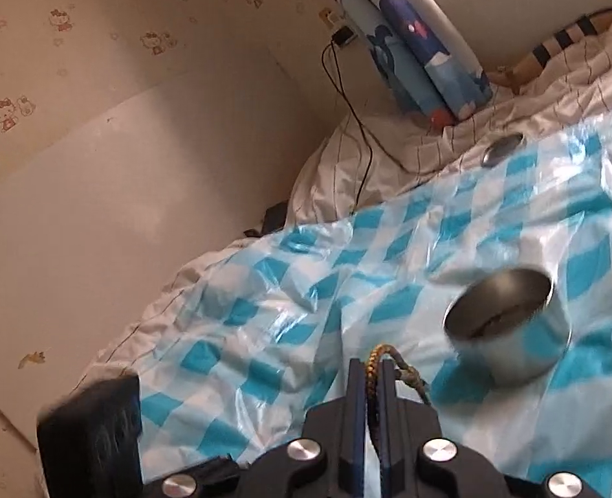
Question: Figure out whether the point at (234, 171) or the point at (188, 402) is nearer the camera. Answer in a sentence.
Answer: Looking at the point at (188, 402) and the point at (234, 171), the camera sits closer to the point at (188, 402).

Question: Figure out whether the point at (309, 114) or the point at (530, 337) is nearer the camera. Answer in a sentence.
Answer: Looking at the point at (530, 337) and the point at (309, 114), the camera sits closer to the point at (530, 337).

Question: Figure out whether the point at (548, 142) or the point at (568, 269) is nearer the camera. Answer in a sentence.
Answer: Looking at the point at (568, 269) and the point at (548, 142), the camera sits closer to the point at (568, 269).

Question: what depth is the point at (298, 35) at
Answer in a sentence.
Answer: The range from the camera to the point at (298, 35) is 1274 millimeters.

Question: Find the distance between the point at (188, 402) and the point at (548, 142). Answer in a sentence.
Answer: The distance from the point at (188, 402) to the point at (548, 142) is 695 millimeters.

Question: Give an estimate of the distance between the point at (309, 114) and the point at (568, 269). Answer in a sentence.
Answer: The distance separating the point at (309, 114) and the point at (568, 269) is roughly 1217 millimeters.

